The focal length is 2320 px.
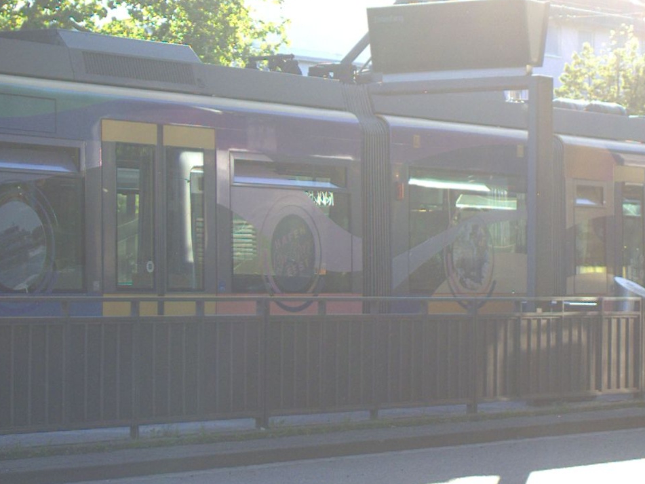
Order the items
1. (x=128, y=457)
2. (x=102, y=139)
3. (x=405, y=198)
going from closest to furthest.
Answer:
(x=128, y=457), (x=102, y=139), (x=405, y=198)

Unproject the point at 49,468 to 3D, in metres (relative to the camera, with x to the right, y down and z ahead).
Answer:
(-1.68, 1.39, 14.24)

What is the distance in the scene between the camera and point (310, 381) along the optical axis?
1700 cm

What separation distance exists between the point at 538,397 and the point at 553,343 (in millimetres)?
512

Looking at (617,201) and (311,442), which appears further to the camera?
(617,201)

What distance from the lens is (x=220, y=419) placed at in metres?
16.1

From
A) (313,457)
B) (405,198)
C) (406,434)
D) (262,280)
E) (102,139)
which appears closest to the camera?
(313,457)

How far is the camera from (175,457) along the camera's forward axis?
1522 cm

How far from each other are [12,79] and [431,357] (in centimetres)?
397

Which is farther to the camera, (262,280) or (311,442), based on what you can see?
(262,280)

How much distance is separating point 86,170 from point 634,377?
5428 millimetres

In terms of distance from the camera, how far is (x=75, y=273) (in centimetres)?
1881

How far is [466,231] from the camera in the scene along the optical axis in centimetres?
2357

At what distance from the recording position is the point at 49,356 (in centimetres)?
1473

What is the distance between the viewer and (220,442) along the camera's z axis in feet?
52.2

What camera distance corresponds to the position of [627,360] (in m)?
20.8

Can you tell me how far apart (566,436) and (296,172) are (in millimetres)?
7173

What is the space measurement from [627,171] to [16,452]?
13.2 meters

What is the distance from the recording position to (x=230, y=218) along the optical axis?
67.4 feet

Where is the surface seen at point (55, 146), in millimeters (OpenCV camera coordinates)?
(-2151, -768, 18676)

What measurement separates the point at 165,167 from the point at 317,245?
7.47 ft

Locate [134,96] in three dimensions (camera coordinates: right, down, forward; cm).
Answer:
(-158, -121, 1950)

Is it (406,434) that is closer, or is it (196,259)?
(406,434)
